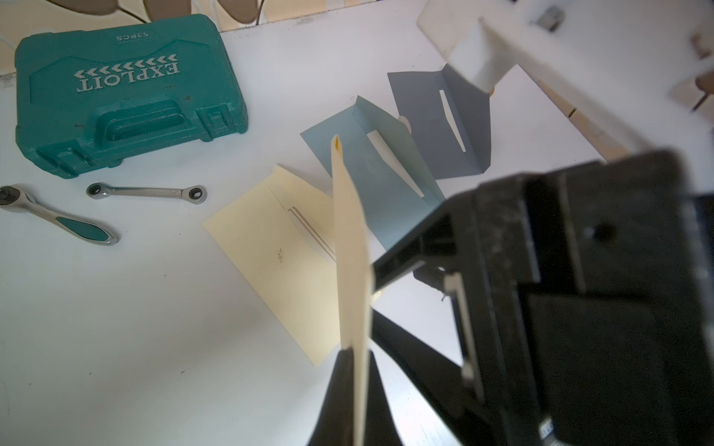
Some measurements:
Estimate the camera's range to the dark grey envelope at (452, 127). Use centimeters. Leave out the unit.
42.5
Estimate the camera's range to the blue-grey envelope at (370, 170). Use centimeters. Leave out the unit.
37.5
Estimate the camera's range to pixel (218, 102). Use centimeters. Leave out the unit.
32.4
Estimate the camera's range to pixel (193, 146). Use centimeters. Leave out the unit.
35.6
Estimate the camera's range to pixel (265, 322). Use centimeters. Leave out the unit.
28.5
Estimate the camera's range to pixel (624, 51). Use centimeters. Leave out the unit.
6.5
